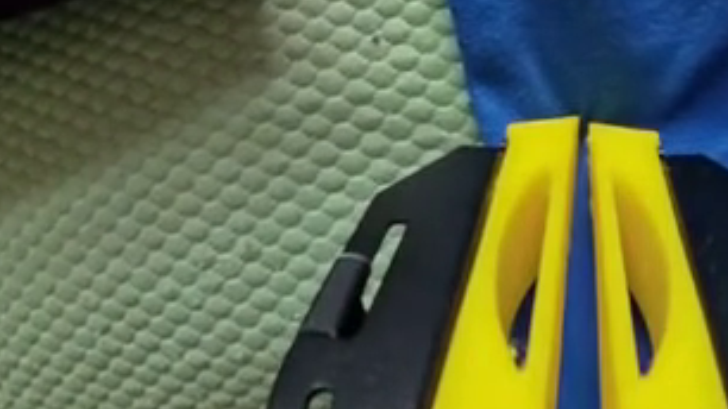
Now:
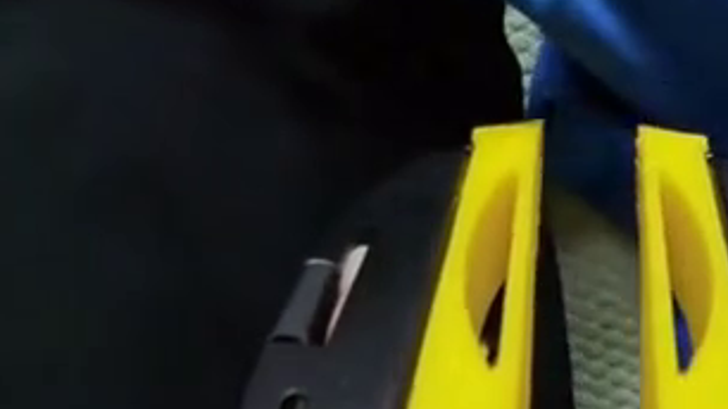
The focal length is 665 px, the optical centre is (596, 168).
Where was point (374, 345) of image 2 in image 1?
on the gripper
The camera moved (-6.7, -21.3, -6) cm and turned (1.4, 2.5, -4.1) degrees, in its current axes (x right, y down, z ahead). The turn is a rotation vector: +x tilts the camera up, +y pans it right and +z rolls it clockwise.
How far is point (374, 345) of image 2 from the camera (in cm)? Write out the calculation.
Same point in image 1: it moves with the camera, so can't triangulate
Estimated depth ≈ 8.0 cm
